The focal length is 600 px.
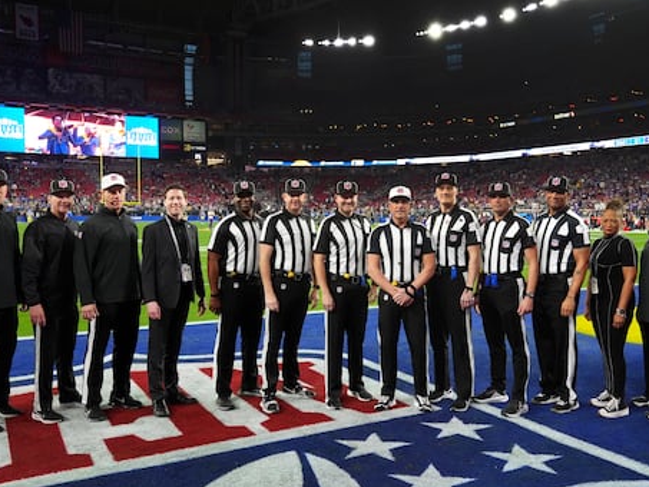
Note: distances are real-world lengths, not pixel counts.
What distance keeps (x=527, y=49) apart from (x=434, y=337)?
4892 cm

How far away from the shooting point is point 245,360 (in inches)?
223

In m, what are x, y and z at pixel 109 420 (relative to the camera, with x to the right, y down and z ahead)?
(-1.73, 1.43, 4.98)

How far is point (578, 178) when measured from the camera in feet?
160

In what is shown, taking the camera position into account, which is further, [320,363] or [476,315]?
[476,315]

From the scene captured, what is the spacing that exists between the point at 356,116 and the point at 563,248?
188 feet

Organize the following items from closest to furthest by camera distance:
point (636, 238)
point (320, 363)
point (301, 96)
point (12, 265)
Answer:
point (12, 265) < point (320, 363) < point (636, 238) < point (301, 96)

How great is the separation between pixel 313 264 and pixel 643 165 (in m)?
47.8

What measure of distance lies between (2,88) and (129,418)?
51677 mm

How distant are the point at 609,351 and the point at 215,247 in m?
3.61

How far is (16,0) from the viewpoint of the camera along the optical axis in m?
43.5

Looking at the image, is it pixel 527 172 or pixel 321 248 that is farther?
pixel 527 172

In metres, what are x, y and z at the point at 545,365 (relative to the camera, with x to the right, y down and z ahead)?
(2.02, 1.12, 5.37)

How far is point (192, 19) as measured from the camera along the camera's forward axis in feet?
163

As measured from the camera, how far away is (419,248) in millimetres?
5263

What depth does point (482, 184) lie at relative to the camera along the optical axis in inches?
2206

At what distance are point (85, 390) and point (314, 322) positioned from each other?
4.50 metres

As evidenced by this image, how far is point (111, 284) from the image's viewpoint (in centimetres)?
513

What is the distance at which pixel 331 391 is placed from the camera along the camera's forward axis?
5.27m

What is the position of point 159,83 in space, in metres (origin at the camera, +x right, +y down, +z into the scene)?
(-14.31, -13.94, 53.78)

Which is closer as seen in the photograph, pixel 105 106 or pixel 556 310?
pixel 556 310

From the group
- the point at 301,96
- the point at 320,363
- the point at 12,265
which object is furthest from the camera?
the point at 301,96

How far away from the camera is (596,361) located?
22.1 feet
